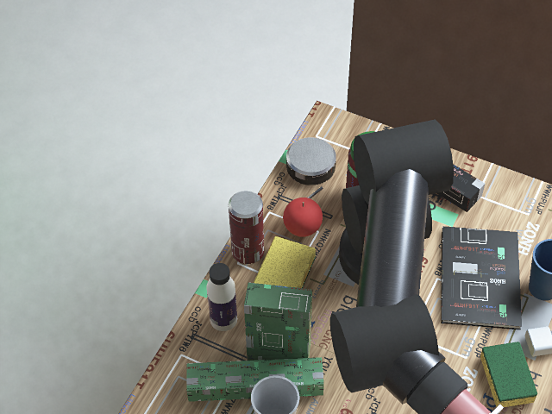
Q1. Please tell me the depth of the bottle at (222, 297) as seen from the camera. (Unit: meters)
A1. 1.5 m

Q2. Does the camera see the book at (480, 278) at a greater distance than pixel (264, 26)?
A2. no

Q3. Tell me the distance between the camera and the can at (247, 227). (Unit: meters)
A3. 1.6 m

